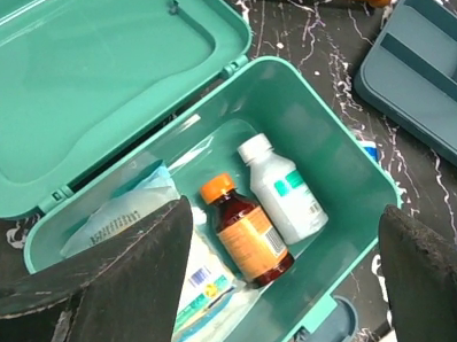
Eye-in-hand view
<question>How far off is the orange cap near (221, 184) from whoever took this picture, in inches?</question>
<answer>15.0 inches.</answer>
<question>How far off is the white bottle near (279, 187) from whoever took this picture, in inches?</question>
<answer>15.4 inches.</answer>
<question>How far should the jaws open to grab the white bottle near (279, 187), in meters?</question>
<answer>0.042 meters.</answer>
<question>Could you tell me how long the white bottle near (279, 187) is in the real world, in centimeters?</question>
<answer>9.9 centimeters.</answer>
